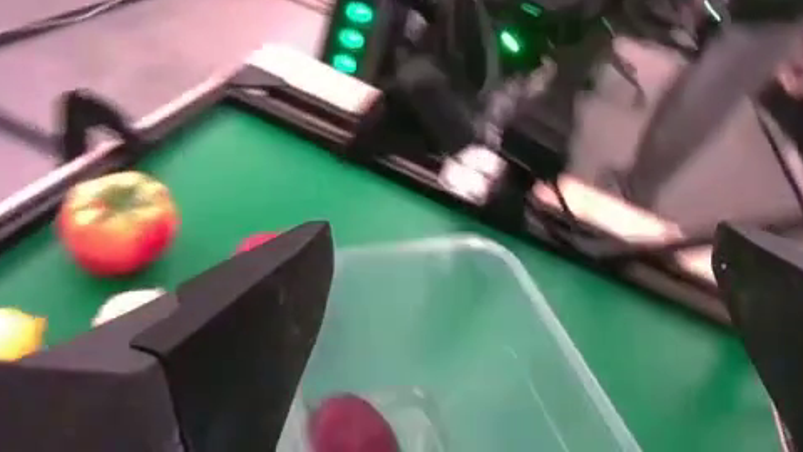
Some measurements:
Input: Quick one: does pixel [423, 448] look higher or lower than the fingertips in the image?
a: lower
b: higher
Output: a
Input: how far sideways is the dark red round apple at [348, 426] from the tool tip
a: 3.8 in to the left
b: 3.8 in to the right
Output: a
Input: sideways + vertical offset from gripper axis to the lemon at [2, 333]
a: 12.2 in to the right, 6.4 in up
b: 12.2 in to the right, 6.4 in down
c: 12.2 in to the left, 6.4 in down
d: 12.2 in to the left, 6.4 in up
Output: c
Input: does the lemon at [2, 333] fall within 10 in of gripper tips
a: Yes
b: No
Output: b
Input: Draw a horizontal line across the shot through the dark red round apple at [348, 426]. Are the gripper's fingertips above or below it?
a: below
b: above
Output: b
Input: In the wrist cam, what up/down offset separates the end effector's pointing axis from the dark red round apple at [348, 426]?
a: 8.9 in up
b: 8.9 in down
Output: b
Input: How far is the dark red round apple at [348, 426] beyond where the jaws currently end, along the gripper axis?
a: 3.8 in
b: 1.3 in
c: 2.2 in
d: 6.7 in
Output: d
